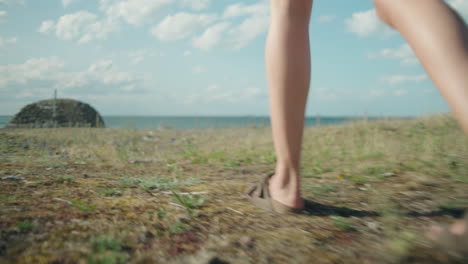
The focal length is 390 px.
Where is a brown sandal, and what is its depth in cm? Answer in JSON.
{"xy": [266, 199], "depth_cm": 89.2}
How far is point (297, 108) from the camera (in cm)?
83.7
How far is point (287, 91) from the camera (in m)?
0.825
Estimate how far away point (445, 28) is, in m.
0.615
